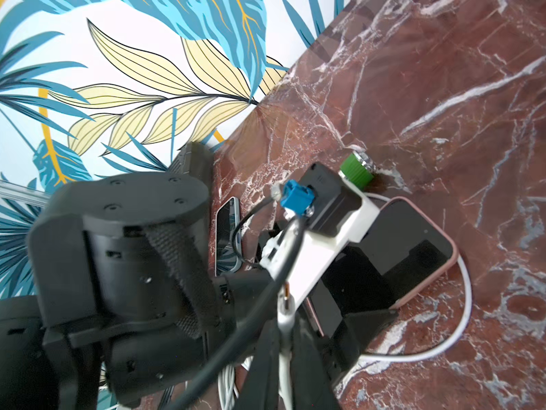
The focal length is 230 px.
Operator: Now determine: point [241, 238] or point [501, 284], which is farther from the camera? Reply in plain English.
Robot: Point [241, 238], it's more distant.
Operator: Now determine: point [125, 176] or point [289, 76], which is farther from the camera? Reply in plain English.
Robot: Point [289, 76], it's more distant.
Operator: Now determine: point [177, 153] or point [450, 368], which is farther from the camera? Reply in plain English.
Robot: Point [177, 153], it's more distant.
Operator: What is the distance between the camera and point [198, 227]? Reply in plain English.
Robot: About 11.1 centimeters.
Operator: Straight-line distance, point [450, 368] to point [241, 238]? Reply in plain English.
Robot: I'd say 34.4 centimeters.
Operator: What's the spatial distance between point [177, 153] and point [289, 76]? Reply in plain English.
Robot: Approximately 39.1 centimeters.
